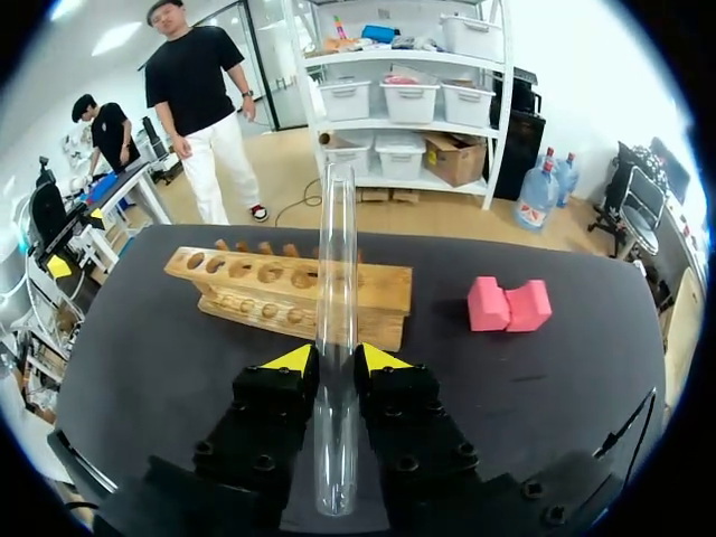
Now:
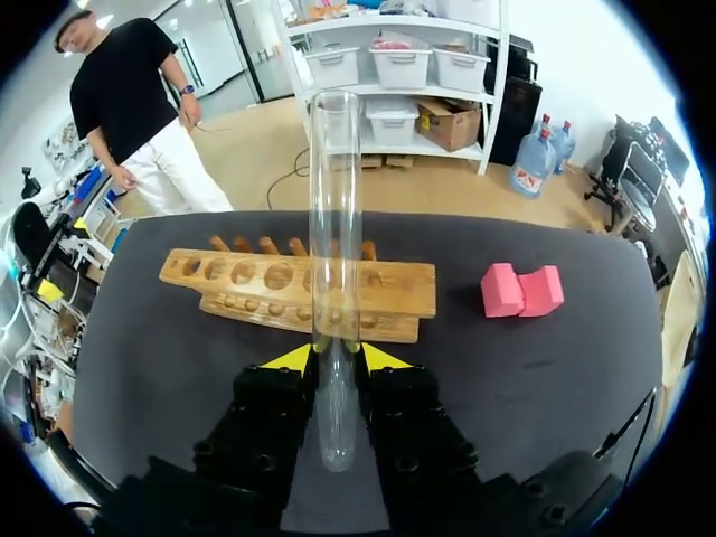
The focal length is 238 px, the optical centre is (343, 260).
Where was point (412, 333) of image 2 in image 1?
[395, 340]
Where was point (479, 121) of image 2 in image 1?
[484, 156]
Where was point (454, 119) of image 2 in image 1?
[460, 154]
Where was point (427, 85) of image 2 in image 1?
[434, 120]
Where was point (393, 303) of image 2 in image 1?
[371, 298]
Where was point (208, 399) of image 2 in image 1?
[194, 393]
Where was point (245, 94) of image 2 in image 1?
[261, 121]
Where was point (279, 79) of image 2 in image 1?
[294, 109]
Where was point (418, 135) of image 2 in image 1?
[425, 170]
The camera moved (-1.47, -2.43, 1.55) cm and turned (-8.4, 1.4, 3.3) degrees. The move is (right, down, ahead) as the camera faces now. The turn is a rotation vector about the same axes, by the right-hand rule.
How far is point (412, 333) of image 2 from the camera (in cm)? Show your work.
Same point in image 1: (395, 340)
Lens distortion: small
Corrected for the turn = (395, 340) rotated by (8.4, -1.4, -3.3) degrees = (391, 300)
Parallax in y = 300 - 333 = -33 px
Pixels from centre = 300 - 260 = 40 px
Depth = (focal length * move down - pixels from centre * move ahead) / parallax = (238 * (-2.43) - 40 * 1.55) / (-33) = (-578.34 - 62) / (-33) = -640.34 / (-33) = 19.4 cm
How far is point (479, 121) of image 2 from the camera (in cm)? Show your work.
Same point in image 1: (484, 156)
Lens distortion: too large to triangulate
Estimated depth: about 112.9 cm
